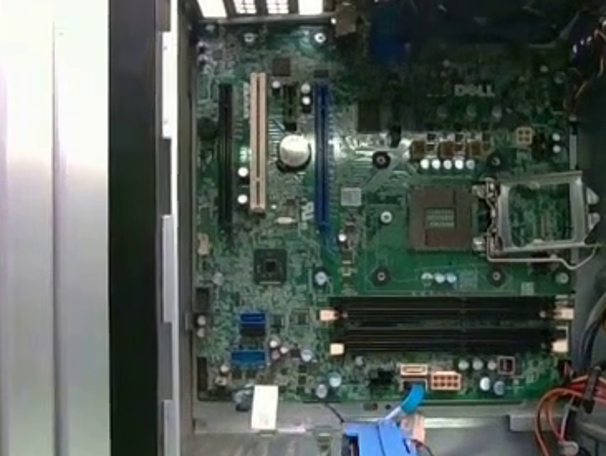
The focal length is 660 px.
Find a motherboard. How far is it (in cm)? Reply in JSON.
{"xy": [396, 223], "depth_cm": 42.4}
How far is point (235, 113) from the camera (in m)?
0.419
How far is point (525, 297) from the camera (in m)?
0.421
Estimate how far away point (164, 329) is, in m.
0.270
